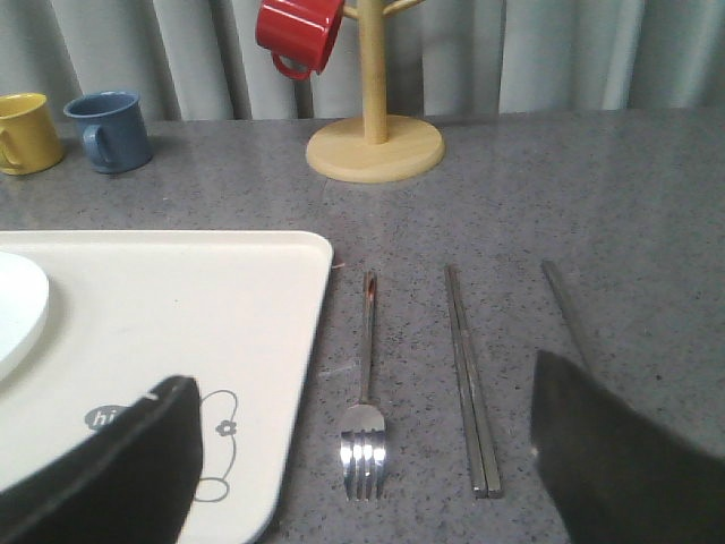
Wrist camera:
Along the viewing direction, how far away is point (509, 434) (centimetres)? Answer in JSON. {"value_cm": 30.4}
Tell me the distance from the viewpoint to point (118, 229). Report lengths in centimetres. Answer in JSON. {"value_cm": 50.2}
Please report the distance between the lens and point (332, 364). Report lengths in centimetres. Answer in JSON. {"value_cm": 35.3}
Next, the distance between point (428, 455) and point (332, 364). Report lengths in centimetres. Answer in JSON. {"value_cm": 8.6}
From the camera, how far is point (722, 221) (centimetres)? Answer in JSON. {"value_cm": 45.2}
